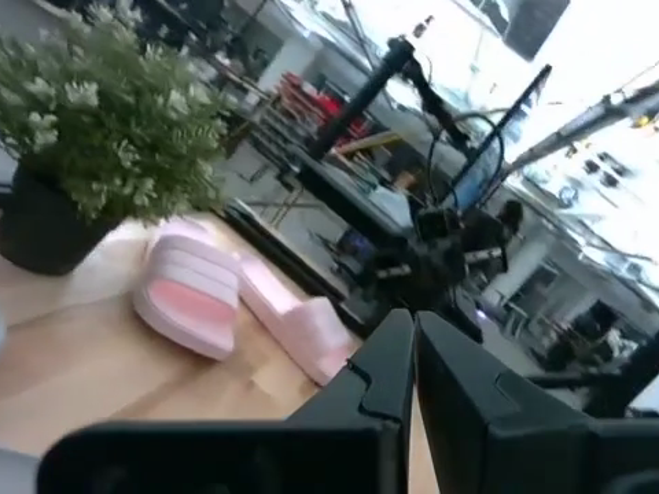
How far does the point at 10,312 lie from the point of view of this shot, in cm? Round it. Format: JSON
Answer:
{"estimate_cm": 35}
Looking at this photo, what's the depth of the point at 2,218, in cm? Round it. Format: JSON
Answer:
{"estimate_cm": 39}
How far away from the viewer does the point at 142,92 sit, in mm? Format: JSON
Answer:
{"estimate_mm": 353}
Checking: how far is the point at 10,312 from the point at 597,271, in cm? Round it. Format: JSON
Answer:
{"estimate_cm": 472}
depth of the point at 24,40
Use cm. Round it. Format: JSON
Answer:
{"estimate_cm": 34}
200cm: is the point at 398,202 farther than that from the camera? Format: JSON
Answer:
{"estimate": false}
